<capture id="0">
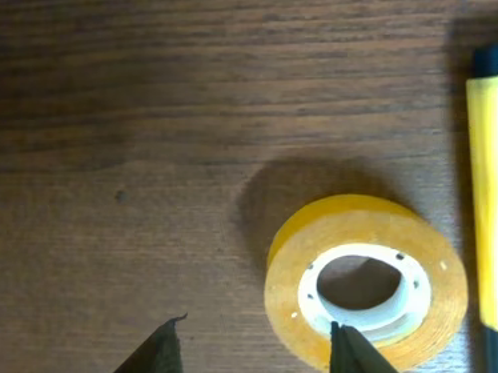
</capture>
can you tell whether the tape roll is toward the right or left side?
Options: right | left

right

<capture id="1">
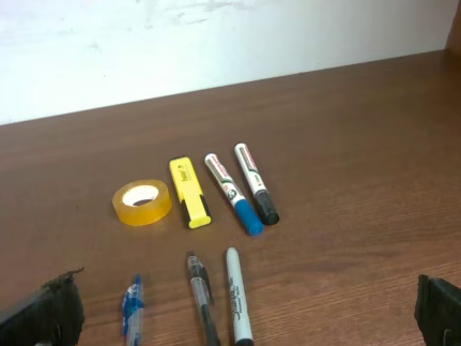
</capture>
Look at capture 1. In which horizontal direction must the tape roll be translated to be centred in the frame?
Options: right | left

right

